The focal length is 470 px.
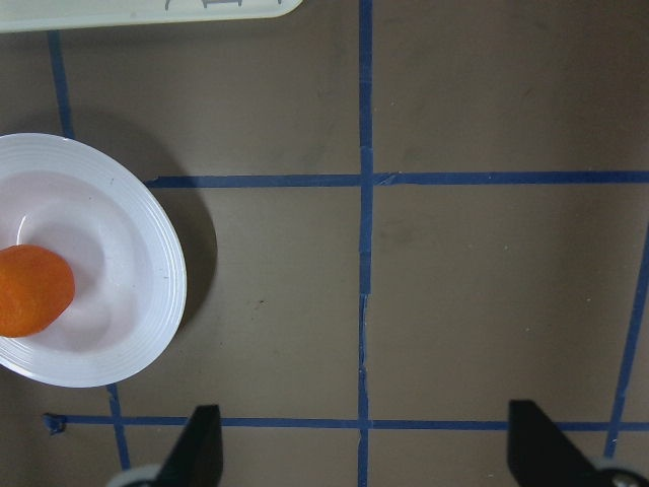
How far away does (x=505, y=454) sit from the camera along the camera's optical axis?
0.46 meters

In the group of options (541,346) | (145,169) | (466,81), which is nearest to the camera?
(466,81)

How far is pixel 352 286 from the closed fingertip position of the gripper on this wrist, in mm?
258

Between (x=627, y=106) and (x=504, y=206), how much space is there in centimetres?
11.8

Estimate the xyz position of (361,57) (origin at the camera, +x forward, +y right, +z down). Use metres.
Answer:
(0.360, 0.024, -0.141)

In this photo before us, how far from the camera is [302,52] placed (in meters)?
0.36

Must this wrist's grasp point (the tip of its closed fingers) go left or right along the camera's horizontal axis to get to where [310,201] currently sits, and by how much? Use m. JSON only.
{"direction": "left", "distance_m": 0.028}

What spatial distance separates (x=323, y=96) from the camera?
0.37 metres

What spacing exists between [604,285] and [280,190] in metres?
0.29

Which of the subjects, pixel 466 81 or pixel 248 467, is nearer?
pixel 466 81

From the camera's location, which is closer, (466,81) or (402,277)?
(466,81)

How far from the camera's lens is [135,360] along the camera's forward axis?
417 millimetres

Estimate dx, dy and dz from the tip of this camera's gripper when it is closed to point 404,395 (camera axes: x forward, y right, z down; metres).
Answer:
(0.288, 0.059, 0.088)

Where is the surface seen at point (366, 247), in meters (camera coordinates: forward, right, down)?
(0.405, 0.031, 0.006)

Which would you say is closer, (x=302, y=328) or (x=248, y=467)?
(x=302, y=328)

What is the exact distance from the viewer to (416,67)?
36.1cm

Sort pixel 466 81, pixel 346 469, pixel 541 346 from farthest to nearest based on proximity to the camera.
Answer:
1. pixel 346 469
2. pixel 541 346
3. pixel 466 81

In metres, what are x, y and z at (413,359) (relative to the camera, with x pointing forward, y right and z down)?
(0.436, 0.077, 0.111)

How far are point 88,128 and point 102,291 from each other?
5.68 inches

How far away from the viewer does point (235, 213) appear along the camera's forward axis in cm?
40.1

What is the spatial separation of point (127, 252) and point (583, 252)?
1.289 feet

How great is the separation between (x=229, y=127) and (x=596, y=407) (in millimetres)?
422

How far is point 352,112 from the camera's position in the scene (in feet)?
1.22

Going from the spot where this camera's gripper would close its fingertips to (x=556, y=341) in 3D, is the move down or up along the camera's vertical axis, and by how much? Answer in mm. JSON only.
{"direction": "down", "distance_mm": 32}

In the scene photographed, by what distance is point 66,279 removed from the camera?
408 mm

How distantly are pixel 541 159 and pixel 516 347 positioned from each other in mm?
170

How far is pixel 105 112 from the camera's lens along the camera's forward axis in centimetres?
38.0
